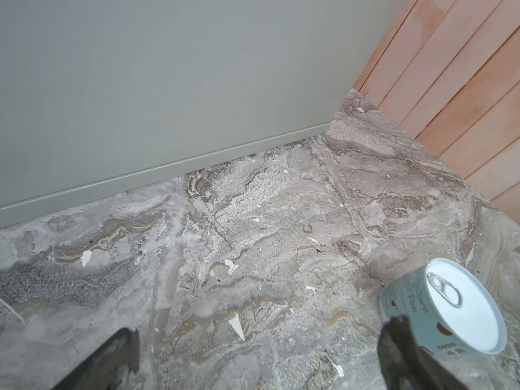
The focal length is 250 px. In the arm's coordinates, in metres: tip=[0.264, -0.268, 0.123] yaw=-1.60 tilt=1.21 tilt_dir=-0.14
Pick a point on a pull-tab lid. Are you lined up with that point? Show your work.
Pull-tab lid: at (466, 307)
Going straight down, the gripper lands at: (207, 384)
Error right in the picture: about 0.208 m
Error up in the picture: about 0.049 m
Picture right, in the arm's axes = (cos(yaw), sin(yaw)) = (cos(-1.60), sin(-1.60)) = (-0.029, -1.000)
Picture up, in the arm's axes = (-sin(yaw), cos(yaw)) = (1.000, -0.029)
Move = error right * picture right + error up * picture up = 0.208 * (-0.029, -1.000) + 0.049 * (1.000, -0.029) = (0.043, -0.209) m
Target = tip + move = (0.264, -0.268) + (0.043, -0.209) = (0.307, -0.477) m
Distance to move = sqrt(0.043^2 + (-0.209)^2) = 0.213 m
Lined up (within 0.02 m)? 0.213 >= 0.02, so no
